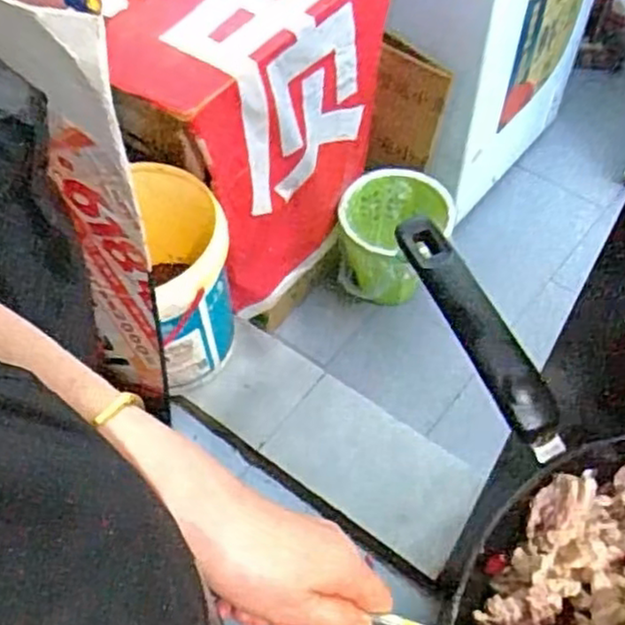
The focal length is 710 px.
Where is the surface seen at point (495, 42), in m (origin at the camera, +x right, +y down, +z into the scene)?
(0.350, -0.515, 1.422)

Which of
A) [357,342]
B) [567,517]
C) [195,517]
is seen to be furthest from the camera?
[357,342]

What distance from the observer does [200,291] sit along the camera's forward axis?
1170 millimetres

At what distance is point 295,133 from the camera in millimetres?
1270

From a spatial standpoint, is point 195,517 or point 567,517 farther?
point 567,517

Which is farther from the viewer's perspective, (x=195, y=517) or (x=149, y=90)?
(x=149, y=90)

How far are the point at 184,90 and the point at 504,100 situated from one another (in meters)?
0.76

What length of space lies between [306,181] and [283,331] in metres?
0.46

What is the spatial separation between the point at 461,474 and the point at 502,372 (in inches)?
34.62

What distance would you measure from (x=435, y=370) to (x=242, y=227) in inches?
22.91

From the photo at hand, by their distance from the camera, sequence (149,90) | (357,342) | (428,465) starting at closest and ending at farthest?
(149,90)
(428,465)
(357,342)

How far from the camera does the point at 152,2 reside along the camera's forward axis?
123.6 cm

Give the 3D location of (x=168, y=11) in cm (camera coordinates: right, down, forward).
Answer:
(-24.6, -51.0, 124.5)

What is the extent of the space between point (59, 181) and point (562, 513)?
74.3 centimetres

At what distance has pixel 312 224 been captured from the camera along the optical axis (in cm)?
151.3

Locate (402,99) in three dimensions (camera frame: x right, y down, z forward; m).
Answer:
(0.186, -0.440, 1.525)

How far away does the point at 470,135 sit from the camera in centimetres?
152.6

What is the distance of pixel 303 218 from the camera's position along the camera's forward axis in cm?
146.8

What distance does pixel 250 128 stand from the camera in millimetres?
1210

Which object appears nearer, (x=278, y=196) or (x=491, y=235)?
(x=278, y=196)

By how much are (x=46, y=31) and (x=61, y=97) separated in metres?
0.09

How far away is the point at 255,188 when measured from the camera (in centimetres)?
130.7

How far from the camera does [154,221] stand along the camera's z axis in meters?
1.33
